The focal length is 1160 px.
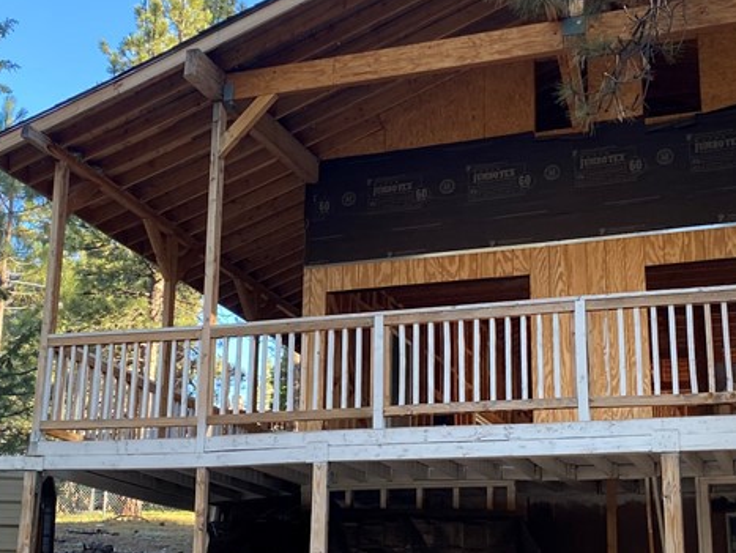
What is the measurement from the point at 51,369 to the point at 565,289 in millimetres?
5058

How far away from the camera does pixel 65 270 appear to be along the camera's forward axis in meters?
29.4

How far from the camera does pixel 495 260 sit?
11965 millimetres

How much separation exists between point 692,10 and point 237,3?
2364 centimetres

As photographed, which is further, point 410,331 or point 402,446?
point 410,331

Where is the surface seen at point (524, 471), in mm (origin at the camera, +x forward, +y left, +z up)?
(10811, -1451, -1820)

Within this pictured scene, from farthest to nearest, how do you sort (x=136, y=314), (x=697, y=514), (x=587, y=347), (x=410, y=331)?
(x=136, y=314), (x=410, y=331), (x=697, y=514), (x=587, y=347)

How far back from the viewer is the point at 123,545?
22539 mm

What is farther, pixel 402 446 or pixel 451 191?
pixel 451 191

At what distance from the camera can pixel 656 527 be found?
468 inches

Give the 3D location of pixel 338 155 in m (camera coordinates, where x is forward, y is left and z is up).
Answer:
(12.99, 0.34, 1.35)

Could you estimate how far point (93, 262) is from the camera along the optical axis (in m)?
29.7

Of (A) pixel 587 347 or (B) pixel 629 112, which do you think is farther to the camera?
(B) pixel 629 112

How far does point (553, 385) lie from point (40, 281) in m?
25.2

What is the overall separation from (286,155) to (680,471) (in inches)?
211

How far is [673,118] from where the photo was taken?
11.6 m

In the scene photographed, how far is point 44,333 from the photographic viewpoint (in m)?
11.2

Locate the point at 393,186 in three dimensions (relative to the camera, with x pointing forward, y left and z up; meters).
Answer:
(12.64, -0.27, 0.97)

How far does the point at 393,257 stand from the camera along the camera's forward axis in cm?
1244

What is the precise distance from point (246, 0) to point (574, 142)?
21557 mm

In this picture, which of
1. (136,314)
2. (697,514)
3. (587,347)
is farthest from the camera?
(136,314)

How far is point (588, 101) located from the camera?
911 cm

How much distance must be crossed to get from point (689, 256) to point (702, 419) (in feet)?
8.44
